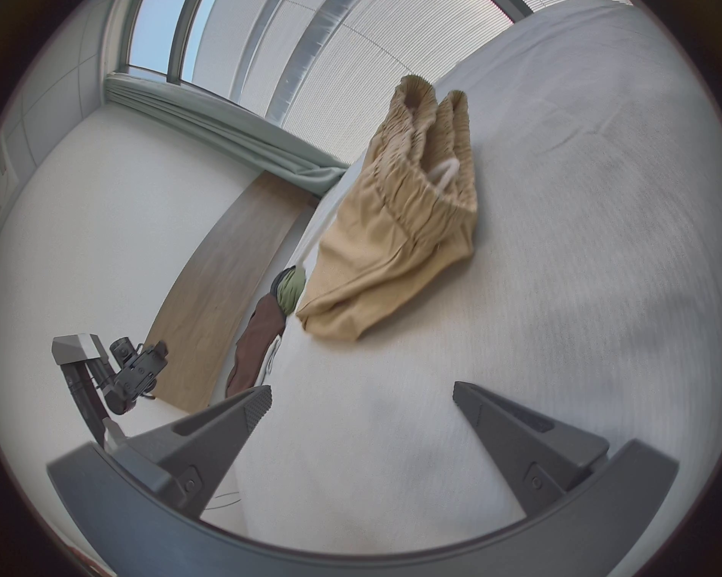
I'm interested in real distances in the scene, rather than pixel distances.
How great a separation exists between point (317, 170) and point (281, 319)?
1.005m

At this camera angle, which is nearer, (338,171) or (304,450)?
(304,450)

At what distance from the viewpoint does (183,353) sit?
676 mm

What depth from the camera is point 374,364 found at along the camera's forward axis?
12.9 centimetres

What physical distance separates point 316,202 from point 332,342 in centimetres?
135.0

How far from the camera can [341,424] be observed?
125mm

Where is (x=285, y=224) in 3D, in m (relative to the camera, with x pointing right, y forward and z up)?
(-0.469, 1.144, 0.395)

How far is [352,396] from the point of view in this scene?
13.2 centimetres

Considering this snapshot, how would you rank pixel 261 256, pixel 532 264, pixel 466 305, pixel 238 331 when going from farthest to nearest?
1. pixel 261 256
2. pixel 238 331
3. pixel 466 305
4. pixel 532 264

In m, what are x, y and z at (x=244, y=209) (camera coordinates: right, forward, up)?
(-0.692, 1.026, 0.472)

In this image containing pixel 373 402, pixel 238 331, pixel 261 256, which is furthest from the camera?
pixel 261 256

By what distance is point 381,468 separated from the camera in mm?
82

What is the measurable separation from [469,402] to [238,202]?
135.0cm

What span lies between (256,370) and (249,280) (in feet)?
2.216

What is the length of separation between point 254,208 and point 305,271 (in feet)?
2.792

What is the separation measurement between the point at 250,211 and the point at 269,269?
1.268 feet

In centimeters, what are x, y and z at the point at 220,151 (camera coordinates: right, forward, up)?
(-99.3, 103.2, 97.0)

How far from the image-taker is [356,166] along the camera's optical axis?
837 mm

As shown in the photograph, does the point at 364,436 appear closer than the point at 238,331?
Yes

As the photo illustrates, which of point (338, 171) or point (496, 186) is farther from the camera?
point (338, 171)

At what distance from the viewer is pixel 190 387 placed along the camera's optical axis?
0.648 meters

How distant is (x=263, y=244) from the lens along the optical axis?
3.394 feet

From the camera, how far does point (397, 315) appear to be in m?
0.135
